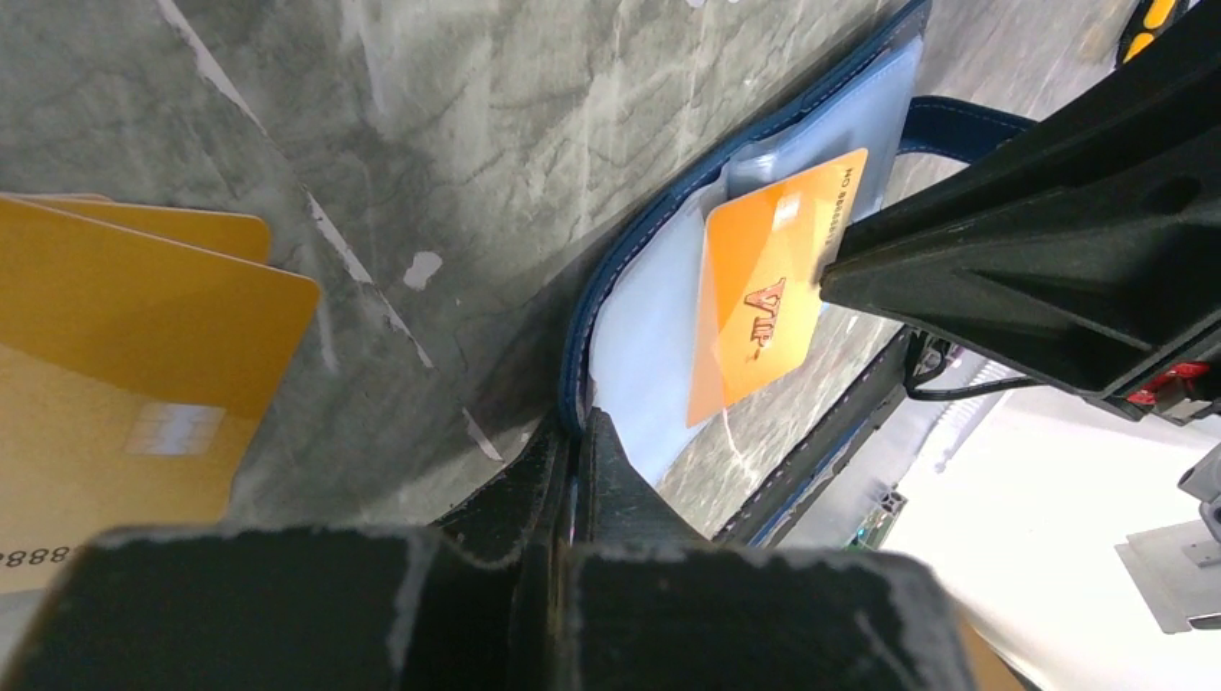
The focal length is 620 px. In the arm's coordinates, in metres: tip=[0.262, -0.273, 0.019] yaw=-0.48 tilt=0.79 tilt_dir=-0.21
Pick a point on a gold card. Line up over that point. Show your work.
Gold card: pixel (154, 327)
Going straight down, the gripper lands at: (554, 399)
Error right in the picture ≈ -0.067 m
Error up in the picture ≈ 0.061 m
Picture right, in the arm's axes = (cos(yaw), sin(yaw)) = (cos(-0.48), sin(-0.48)) = (0.887, -0.462)
Picture up, in the arm's axes = (-sin(yaw), cos(yaw)) = (0.462, 0.887)
Move = error right · picture right + error up · picture up = -0.067 · (0.887, -0.462) + 0.061 · (0.462, 0.887) = (-0.031, 0.085) m
New position = tip + move = (0.262, -0.273) + (-0.031, 0.085) = (0.231, -0.188) m
Length of the move = √((-0.031)² + 0.085²) = 0.090 m
Lined up before moving (within 0.02 m)? 0.090 ≥ 0.02, so no
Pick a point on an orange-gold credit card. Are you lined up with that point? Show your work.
Orange-gold credit card: pixel (773, 233)
Going straight down, the gripper lands at: (554, 399)
Error right in the picture ≈ 0.063 m
Error up in the picture ≈ 0.028 m
Picture right, in the arm's axes = (cos(yaw), sin(yaw)) = (cos(-0.48), sin(-0.48)) = (0.887, -0.462)
Picture up, in the arm's axes = (-sin(yaw), cos(yaw)) = (0.462, 0.887)
Move = error right · picture right + error up · picture up = 0.063 · (0.887, -0.462) + 0.028 · (0.462, 0.887) = (0.069, -0.004) m
New position = tip + move = (0.262, -0.273) + (0.069, -0.004) = (0.331, -0.277) m
Length of the move = √(0.069² + (-0.004)²) = 0.069 m
Lined up (within 0.02 m)? 0.069 ≥ 0.02, so no
